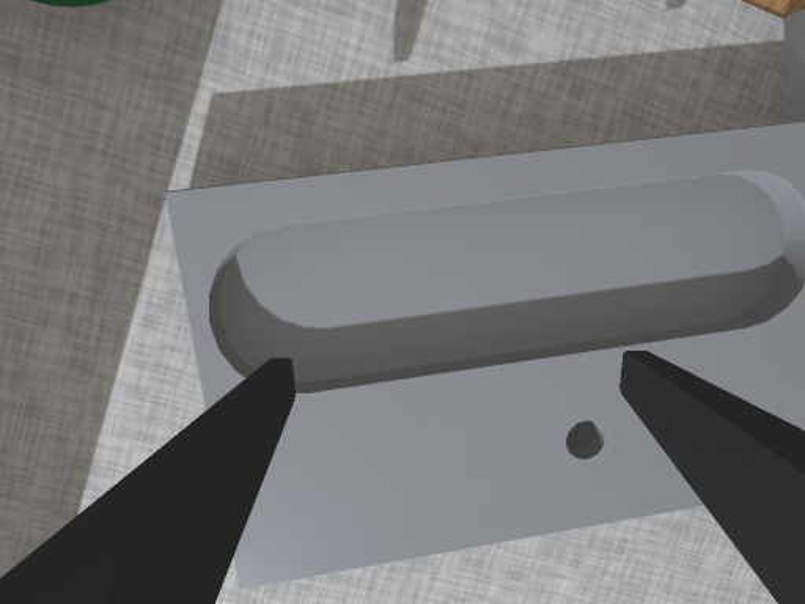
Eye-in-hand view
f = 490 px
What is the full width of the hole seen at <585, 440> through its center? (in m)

0.014

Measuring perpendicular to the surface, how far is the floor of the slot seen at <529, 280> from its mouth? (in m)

0.012

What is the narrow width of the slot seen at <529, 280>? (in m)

0.054

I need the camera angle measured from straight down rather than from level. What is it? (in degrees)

10

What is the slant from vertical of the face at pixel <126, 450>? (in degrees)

90

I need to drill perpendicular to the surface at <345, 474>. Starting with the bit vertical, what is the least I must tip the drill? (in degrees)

0

